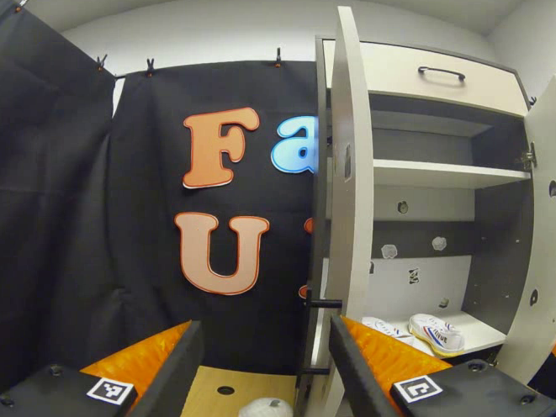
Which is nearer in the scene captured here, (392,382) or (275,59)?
(392,382)

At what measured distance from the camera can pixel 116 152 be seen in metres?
0.84

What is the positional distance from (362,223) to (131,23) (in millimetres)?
1762

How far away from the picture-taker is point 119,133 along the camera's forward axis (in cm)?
85.0

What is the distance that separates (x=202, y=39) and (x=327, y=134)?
104.4 centimetres

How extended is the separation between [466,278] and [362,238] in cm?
76.1

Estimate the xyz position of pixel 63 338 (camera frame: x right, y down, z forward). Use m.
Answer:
(-0.642, 0.464, 0.527)

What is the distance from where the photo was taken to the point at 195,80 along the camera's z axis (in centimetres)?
91.4

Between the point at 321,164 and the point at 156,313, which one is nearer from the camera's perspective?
the point at 321,164

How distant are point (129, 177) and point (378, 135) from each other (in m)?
0.83

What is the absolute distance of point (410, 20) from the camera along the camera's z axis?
105.2 cm

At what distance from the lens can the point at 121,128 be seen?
0.85 metres

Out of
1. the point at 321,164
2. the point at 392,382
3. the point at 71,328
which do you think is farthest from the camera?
the point at 71,328

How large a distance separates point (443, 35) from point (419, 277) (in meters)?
1.54

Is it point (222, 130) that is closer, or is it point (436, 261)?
point (436, 261)

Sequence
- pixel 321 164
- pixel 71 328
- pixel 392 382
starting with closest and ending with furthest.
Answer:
pixel 392 382 < pixel 321 164 < pixel 71 328

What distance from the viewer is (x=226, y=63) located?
916mm

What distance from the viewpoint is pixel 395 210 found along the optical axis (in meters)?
0.71

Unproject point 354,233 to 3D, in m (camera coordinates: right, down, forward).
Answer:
(0.058, 0.021, 0.196)

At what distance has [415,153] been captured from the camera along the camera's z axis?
2.329ft

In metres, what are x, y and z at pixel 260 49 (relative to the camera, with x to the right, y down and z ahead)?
(-0.070, -0.805, 1.001)

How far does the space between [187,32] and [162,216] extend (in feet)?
3.41

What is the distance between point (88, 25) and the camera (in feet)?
3.54
